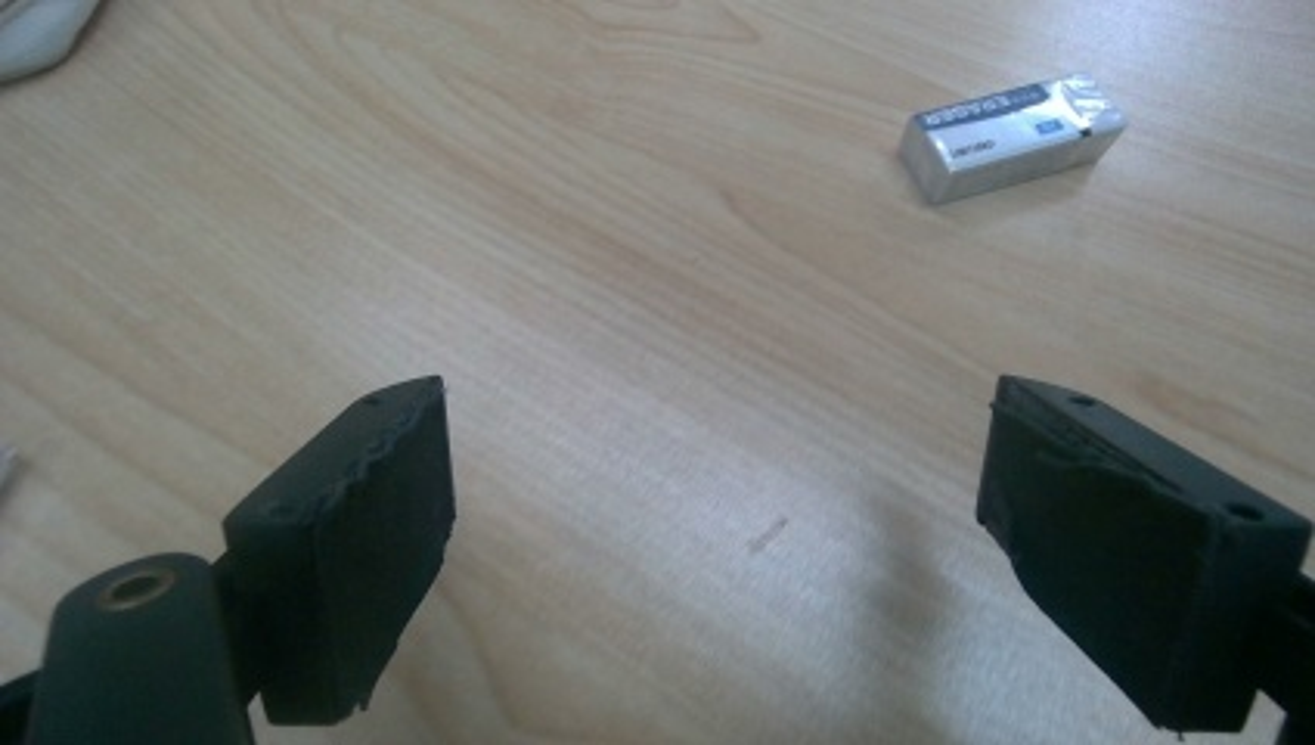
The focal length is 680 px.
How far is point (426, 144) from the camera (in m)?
0.16
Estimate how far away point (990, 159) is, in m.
0.14
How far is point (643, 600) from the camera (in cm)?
11.5
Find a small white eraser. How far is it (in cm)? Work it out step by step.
Position in the image: (1012, 135)
Edge pixels: (906, 165), (1115, 107)
Size in pixels = √((1115 - 906)² + (165 - 107)²) = 217 px
Physical size ≈ 4.5 cm
Distance = focal length · physical size / size in pixels = 680 · 4.5 / 217 = 14.1 cm
